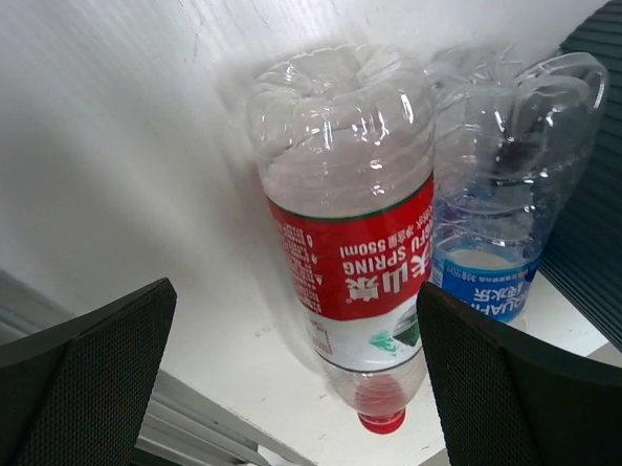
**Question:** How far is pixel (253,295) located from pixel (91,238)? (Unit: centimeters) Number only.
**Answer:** 8.4

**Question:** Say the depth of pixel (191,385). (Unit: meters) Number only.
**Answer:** 0.241

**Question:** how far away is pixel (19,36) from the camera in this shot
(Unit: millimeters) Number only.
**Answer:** 125

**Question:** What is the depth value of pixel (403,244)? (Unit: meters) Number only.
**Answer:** 0.144

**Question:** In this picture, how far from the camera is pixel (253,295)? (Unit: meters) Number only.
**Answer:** 0.217

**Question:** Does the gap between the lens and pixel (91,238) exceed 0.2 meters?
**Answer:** no

